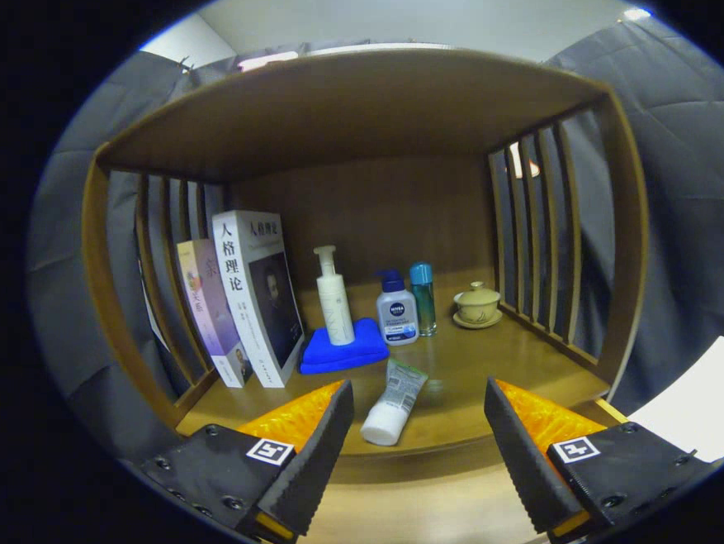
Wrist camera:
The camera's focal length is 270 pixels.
From the camera, how far is the squeeze tube seen at column 394, row 403, in centimeters? Leave out the unit. 22.5
What distance separates the lidded teacup seen at column 477, row 304 from the wooden countertop seen at column 466, row 366, in centimeters? Leave out the unit. 14.0
If I'm looking through this camera, how far away is the lidded teacup seen at column 477, row 304, in centimeters? Leave out the unit. 41.8
Which one is farther, camera-wise: the folded blue cloth seen at column 345, row 352 or the surface at column 460, row 234? surface at column 460, row 234
Depth estimate for the blue-capped bottle seen at column 395, row 308, please. Measure in centimeters. Leave out the unit. 40.5
